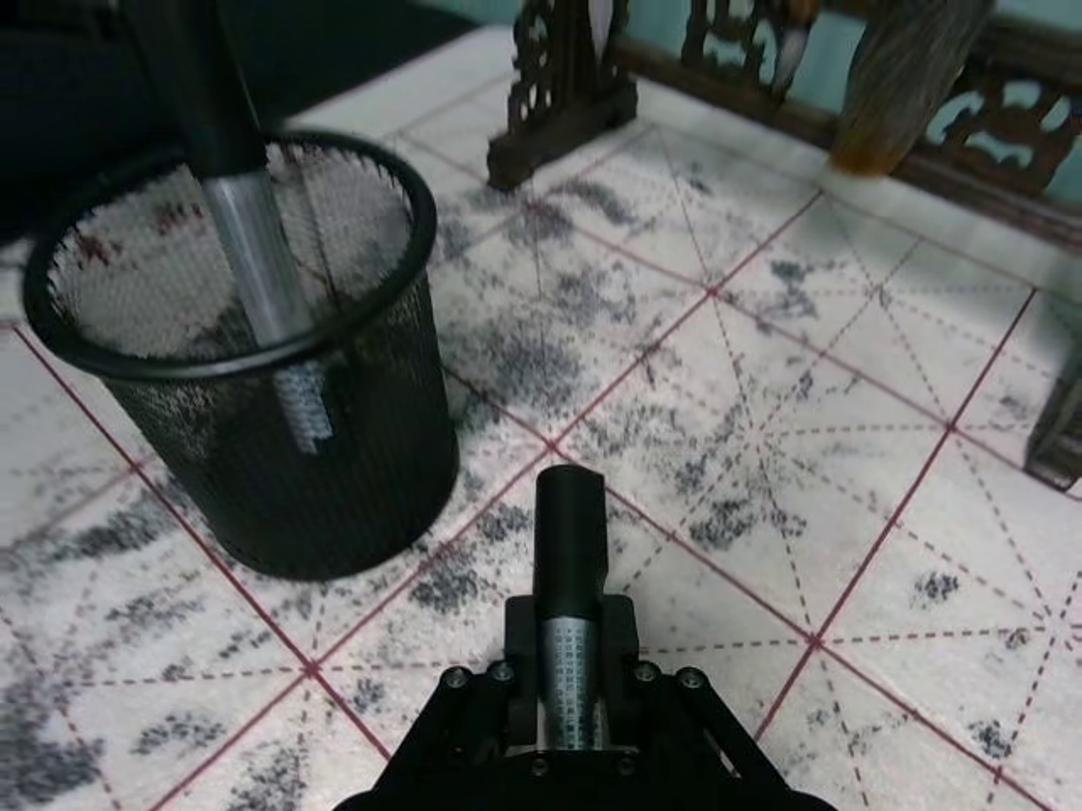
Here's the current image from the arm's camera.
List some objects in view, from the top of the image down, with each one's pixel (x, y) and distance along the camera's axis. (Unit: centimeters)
carved wooden brush stand: [998, 159], 22.1 cm
black mesh pen holder: [325, 451], 15.7 cm

